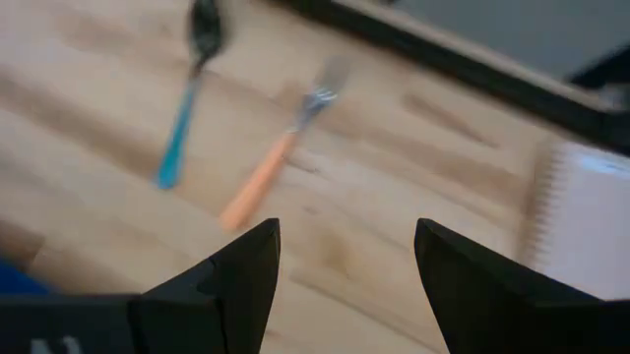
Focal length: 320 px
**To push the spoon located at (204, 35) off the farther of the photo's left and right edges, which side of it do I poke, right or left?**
Left

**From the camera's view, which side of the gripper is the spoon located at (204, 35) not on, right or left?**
Right

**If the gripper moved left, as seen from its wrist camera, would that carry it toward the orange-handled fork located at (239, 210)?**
Yes

